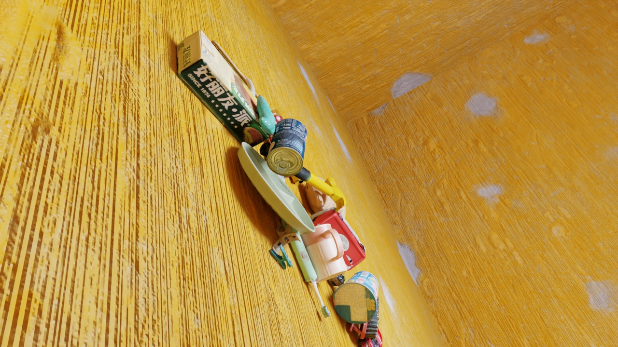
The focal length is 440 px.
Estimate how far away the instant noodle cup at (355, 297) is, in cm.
101.8
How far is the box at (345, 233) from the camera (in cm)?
118.3
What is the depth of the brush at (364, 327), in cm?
105.2
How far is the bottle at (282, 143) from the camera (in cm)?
112.9
